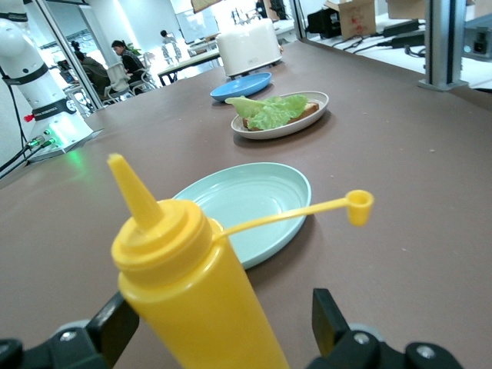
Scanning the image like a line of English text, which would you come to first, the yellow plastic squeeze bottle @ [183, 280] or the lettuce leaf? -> The yellow plastic squeeze bottle.
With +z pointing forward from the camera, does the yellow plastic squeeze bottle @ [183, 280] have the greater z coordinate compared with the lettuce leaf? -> No.
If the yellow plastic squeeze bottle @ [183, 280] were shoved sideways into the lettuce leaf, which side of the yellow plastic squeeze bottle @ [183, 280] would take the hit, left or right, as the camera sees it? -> Right.
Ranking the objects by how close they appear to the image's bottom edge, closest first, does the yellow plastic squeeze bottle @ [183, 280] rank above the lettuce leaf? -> Yes.
